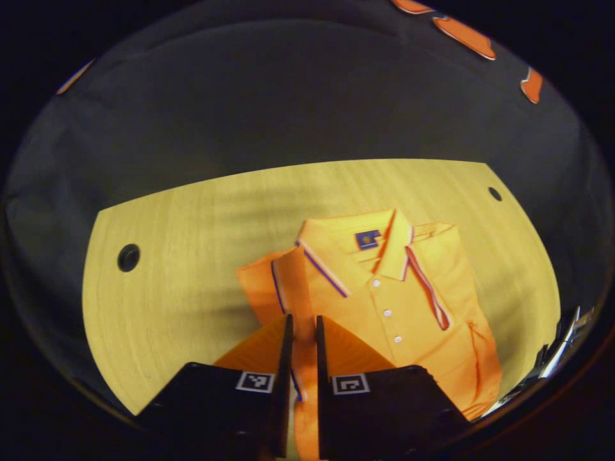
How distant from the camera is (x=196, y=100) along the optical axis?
0.187 meters

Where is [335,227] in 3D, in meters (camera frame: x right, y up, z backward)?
(0.040, 0.005, -0.292)

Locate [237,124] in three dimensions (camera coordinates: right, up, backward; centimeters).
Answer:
(-10.0, 17.4, -24.6)

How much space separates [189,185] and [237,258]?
8.02 inches

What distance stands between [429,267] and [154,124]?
0.463 meters

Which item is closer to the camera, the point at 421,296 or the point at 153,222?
the point at 421,296

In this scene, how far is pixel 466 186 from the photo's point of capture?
37.8cm

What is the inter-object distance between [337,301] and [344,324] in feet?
0.108

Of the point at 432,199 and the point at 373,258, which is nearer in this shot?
the point at 373,258

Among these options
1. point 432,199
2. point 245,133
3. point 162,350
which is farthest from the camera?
point 432,199

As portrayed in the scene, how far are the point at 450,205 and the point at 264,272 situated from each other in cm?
37.3

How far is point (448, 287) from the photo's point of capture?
240 mm

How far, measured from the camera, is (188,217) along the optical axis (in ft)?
0.965

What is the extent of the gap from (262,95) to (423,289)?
1.208 feet

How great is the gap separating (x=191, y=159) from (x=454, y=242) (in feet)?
1.532

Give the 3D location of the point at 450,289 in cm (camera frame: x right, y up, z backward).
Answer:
(21.1, -9.7, -23.8)

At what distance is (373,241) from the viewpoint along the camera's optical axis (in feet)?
0.931

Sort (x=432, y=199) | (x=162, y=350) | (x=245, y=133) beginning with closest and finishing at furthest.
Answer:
(x=162, y=350) < (x=245, y=133) < (x=432, y=199)

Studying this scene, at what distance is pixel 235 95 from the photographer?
7.79 inches

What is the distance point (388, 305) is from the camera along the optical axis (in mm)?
231

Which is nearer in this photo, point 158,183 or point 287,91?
point 287,91

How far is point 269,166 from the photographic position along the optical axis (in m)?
0.351

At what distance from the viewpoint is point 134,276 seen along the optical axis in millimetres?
227
